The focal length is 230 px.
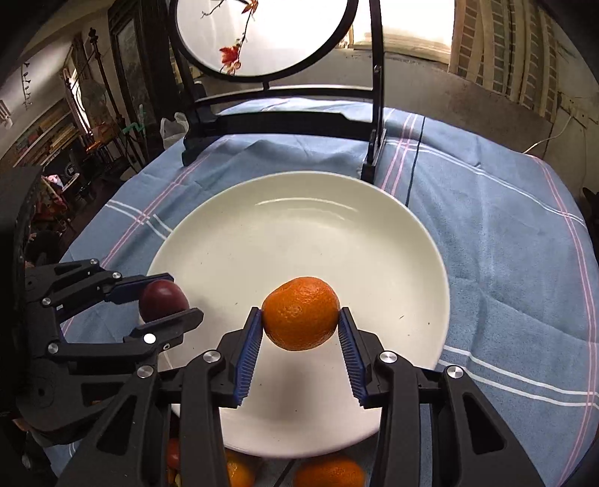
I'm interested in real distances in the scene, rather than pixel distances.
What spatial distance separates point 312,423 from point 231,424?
53 millimetres

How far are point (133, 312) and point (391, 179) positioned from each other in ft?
1.154

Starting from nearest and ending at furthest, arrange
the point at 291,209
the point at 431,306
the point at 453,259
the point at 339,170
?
the point at 431,306 < the point at 453,259 < the point at 291,209 < the point at 339,170

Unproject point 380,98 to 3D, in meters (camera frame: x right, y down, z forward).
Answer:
(0.101, -0.199, 0.231)

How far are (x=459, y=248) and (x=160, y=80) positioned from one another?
5.335 feet

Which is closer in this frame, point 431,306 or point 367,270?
point 431,306

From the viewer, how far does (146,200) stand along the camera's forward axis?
0.320m

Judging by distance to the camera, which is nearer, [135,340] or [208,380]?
[208,380]

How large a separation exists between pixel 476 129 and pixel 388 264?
0.934 metres

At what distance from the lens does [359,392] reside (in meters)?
0.069

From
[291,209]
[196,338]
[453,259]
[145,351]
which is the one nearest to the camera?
[145,351]

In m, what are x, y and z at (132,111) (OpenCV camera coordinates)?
(-1.284, -1.095, 1.141)

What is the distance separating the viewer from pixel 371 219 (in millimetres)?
210

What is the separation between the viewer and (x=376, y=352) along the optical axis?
0.082 meters

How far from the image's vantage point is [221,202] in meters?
0.236

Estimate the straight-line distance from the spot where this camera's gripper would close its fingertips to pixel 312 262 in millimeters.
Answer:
82

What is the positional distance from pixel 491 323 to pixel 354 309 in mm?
134

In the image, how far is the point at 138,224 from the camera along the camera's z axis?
0.287 metres

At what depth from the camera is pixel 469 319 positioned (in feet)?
0.500

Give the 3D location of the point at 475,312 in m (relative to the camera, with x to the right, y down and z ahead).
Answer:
(0.152, 0.050, 0.154)

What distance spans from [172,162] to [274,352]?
42.4 cm

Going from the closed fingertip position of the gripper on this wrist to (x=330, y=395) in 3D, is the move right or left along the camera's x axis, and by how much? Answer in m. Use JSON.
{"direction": "right", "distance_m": 0.019}

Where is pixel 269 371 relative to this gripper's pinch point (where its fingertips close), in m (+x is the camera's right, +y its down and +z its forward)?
(-0.024, 0.047, 0.022)

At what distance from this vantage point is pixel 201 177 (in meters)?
0.316

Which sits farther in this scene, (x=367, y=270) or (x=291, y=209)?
(x=291, y=209)

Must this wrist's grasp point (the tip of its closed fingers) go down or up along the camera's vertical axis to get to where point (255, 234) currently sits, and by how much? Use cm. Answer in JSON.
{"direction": "up", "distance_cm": 5.7}

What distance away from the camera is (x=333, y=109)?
1.393ft
